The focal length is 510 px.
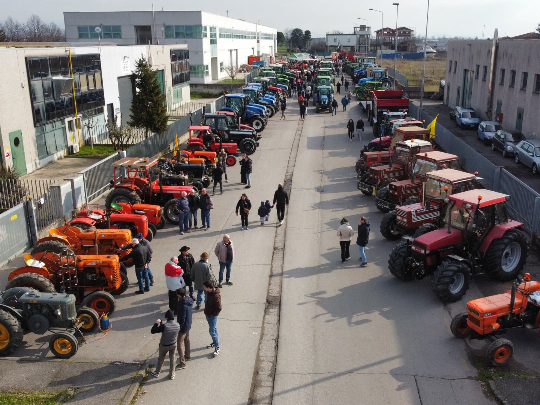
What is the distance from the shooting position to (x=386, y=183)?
17.5m

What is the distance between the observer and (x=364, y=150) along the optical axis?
907 inches

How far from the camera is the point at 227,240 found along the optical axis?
11.6m

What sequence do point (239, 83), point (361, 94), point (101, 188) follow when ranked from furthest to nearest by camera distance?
1. point (239, 83)
2. point (361, 94)
3. point (101, 188)

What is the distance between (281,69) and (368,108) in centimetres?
3142

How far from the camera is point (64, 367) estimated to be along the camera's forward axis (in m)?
8.82

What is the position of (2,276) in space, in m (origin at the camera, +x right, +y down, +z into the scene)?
(-6.35, 1.76, 12.41)

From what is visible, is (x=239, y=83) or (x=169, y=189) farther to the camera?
(x=239, y=83)

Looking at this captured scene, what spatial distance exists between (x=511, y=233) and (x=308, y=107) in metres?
33.4

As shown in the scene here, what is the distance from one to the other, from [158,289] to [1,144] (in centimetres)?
1190

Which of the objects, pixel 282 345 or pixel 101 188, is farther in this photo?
pixel 101 188

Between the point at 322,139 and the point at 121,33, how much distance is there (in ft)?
120

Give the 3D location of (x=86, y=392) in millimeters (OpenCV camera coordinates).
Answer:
(-2877, 2980, 8162)

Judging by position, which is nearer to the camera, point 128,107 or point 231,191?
point 231,191

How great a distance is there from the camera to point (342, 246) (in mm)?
13039

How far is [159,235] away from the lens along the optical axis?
50.7ft

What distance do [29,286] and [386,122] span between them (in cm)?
2101

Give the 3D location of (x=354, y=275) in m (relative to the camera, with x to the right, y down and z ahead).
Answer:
(2.06, 1.77, 12.45)

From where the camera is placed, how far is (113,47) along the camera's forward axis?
3035 cm

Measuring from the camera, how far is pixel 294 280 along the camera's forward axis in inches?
482

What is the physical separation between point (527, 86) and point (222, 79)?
45.8 m

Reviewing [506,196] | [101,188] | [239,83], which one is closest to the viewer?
[506,196]

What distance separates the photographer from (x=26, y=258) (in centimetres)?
1046
